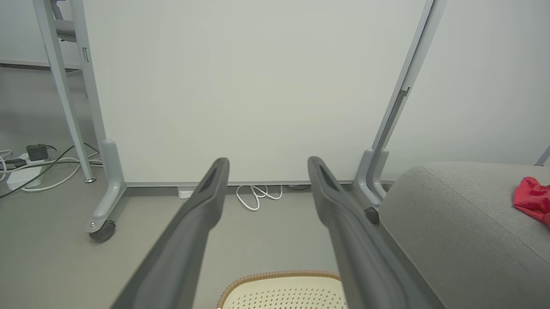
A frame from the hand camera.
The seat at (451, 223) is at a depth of 45.8 cm.
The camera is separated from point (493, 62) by 76.3 cm.
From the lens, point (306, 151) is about 81.7 cm away.
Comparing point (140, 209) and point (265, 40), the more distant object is point (140, 209).
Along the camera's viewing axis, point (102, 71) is 55.9 cm out.
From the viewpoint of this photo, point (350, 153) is 86.9 cm away.
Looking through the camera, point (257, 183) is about 84.3 cm away.
